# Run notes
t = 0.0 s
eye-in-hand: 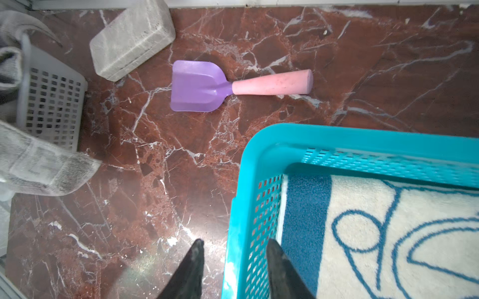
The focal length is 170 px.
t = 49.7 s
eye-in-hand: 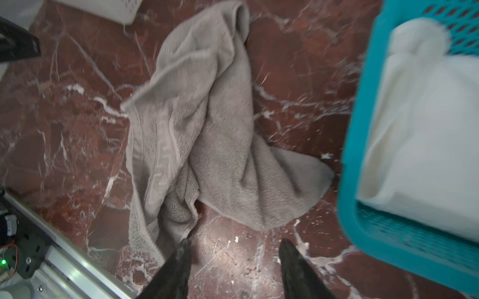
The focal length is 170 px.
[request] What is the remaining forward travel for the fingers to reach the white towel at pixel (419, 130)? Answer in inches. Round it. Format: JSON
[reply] {"estimate_in": 4}
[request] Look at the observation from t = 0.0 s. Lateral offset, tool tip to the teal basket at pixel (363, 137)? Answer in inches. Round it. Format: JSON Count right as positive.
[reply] {"right_in": 3}
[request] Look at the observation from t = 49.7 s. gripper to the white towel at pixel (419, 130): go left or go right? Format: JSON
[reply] {"estimate": "right"}
